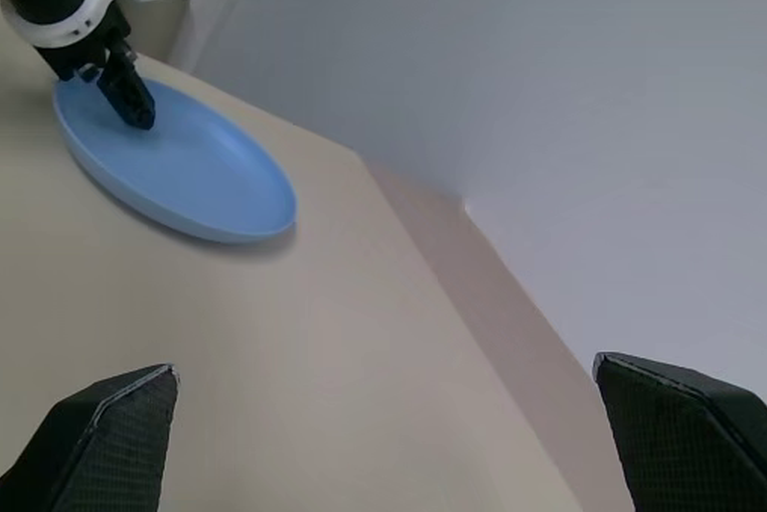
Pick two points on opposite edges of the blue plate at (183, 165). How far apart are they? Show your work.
Physical span: about 18.9 cm
Edge pixels: (54, 91), (290, 226)
Apparent span = sqrt((290 - 54)^2 + (226 - 91)^2) = 272 px
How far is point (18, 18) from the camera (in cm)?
35.0
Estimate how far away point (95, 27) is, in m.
0.36
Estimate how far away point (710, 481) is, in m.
0.07
